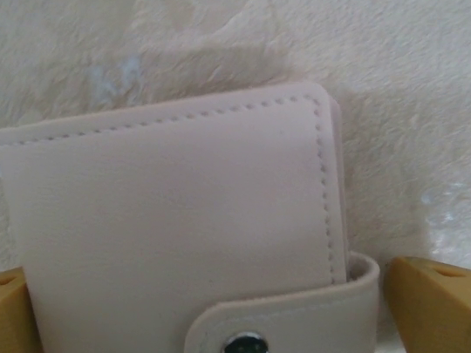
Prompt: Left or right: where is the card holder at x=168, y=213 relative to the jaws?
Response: left

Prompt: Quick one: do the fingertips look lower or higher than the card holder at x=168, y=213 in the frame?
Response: lower

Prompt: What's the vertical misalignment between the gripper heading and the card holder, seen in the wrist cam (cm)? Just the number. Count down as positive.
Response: -3.1

